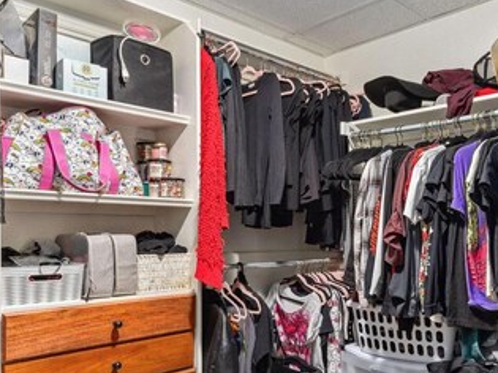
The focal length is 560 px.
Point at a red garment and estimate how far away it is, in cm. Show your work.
Location: (211, 182)
Endpoints: (211, 56), (211, 283)
Size in pixels = 283 − 56 = 227 px
Real size ≈ 89.4 cm
Distance from the camera = focal length × real size / size in pixels = 560 × 89.4 / 227 = 220.5 cm
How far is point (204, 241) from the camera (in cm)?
216.4
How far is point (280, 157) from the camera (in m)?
2.45
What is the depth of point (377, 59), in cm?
301.4
